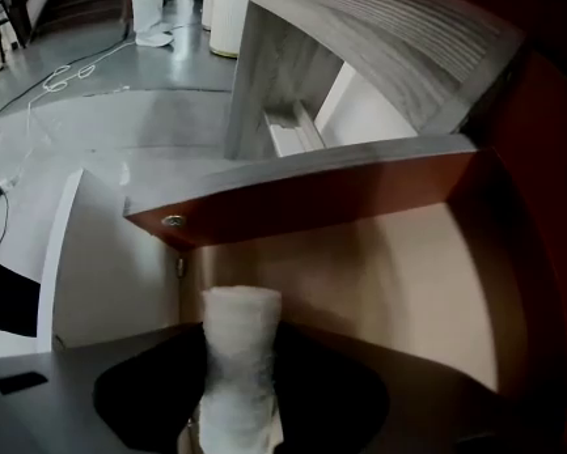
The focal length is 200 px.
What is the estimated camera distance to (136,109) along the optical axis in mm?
571

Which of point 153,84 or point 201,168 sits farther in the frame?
point 201,168

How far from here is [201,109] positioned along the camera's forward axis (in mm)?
670

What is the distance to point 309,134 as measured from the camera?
0.61 meters

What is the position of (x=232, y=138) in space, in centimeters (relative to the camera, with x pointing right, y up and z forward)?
(-20.3, 37.6, 76.5)

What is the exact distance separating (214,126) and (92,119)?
0.54 m

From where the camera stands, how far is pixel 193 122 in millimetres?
710

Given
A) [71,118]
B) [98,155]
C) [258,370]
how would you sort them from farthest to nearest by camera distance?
[98,155]
[71,118]
[258,370]

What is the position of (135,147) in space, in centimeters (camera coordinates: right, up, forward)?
(-67.1, 38.4, 71.8)

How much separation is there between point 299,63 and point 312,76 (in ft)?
0.24

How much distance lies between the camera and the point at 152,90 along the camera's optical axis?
21.21 inches

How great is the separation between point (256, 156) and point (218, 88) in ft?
1.12

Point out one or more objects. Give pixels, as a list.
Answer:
- open desk drawer (345, 187)

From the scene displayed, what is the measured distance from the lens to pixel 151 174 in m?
0.72

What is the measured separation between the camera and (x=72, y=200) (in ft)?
0.16

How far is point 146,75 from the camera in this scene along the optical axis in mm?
574

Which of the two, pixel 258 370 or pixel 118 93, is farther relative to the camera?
pixel 118 93

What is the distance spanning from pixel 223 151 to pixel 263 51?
1.591 ft
